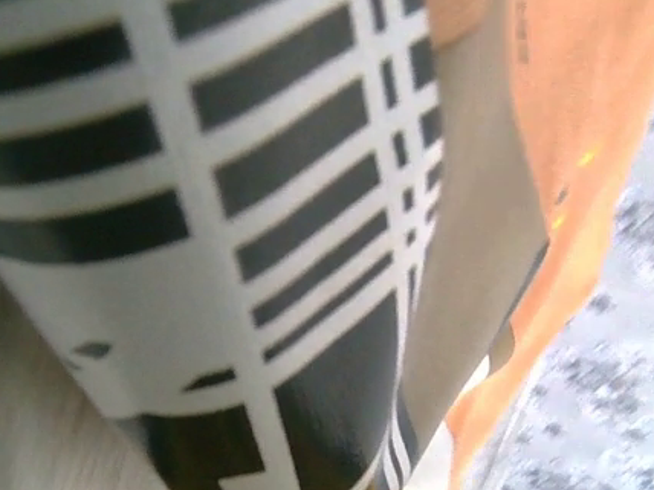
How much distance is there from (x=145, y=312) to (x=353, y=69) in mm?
23

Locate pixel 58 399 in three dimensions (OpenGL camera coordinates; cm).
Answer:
(-3.9, -2.2, -8.4)

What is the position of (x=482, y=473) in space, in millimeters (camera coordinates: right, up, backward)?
(96, -142, -366)

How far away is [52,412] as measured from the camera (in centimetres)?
8.4

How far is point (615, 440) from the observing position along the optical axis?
398 mm

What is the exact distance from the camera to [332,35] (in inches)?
1.66

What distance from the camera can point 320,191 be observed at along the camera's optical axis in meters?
0.045

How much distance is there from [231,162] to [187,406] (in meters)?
0.019

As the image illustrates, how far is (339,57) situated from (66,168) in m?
0.020

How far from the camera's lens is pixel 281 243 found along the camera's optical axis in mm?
43

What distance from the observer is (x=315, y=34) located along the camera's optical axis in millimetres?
41

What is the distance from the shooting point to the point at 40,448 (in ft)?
0.276

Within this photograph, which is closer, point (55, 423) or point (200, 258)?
point (200, 258)

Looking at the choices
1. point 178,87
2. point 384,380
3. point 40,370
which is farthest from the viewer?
point 40,370

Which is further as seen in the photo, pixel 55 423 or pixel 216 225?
pixel 55 423

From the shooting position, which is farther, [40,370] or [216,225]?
[40,370]

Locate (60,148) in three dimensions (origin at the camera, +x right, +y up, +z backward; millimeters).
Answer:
(-16, 6, -35)

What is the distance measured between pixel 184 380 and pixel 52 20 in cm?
2.5

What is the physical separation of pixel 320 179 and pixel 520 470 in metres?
0.483

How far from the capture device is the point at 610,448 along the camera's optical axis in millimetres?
403

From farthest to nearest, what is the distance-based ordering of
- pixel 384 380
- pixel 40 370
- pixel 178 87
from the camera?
pixel 40 370 > pixel 384 380 > pixel 178 87

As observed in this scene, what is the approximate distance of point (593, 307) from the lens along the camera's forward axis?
1.211ft
